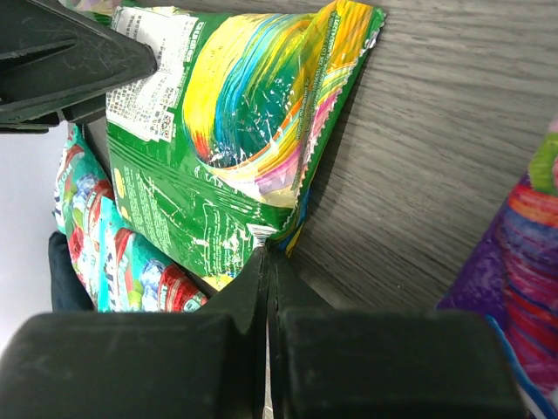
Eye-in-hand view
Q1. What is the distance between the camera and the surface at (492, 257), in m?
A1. Roughly 0.074m from the viewpoint.

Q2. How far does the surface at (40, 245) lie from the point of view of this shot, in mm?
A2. 546mm or so.

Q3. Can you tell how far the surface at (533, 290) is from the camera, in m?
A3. Close to 0.065m.

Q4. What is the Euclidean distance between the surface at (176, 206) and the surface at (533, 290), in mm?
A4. roughly 140mm

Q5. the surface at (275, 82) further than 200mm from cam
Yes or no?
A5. no

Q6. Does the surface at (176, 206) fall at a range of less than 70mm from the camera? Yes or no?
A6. no

